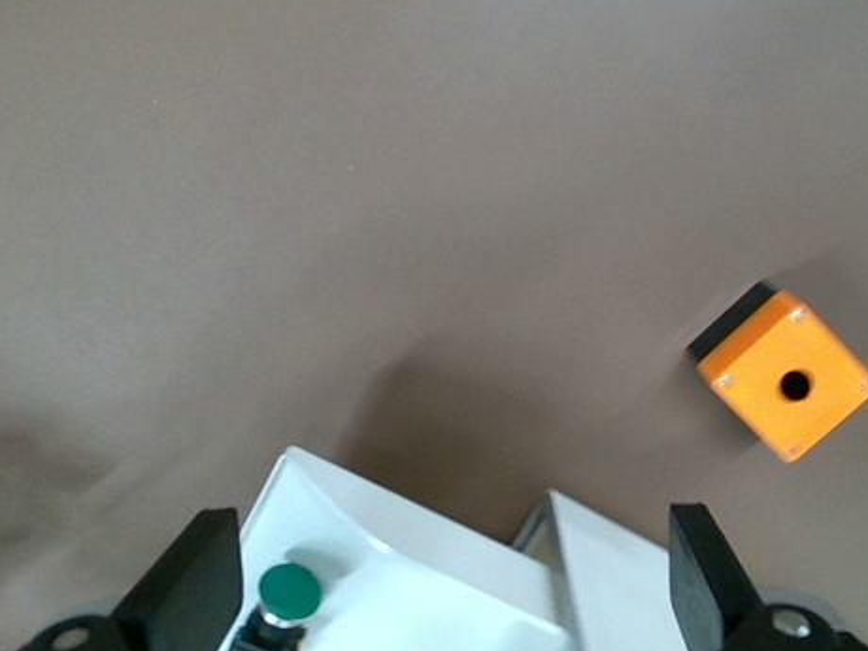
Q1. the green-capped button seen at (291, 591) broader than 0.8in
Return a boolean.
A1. True

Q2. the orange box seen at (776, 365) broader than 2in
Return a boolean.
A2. True

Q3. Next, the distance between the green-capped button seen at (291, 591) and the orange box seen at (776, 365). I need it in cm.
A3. 31.6cm

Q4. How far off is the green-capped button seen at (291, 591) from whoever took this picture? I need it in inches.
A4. 16.6in

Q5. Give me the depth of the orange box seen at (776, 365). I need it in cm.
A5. 44.1cm

